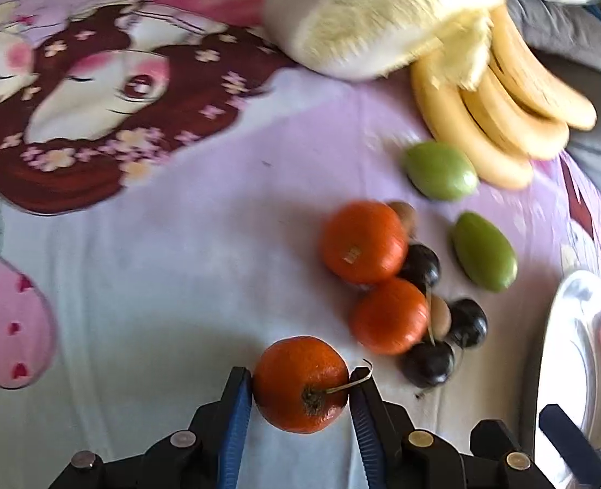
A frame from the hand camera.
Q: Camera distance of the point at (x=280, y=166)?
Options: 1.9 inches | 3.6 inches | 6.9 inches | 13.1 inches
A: 6.9 inches
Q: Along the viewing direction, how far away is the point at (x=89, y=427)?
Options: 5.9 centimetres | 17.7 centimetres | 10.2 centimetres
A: 10.2 centimetres
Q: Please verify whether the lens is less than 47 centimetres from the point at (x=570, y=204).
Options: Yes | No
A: Yes
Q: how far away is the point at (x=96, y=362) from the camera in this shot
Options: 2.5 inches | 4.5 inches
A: 4.5 inches
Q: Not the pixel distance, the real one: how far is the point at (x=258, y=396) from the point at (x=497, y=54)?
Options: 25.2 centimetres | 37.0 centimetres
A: 25.2 centimetres
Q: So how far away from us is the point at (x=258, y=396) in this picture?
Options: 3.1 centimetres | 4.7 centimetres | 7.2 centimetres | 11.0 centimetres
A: 11.0 centimetres
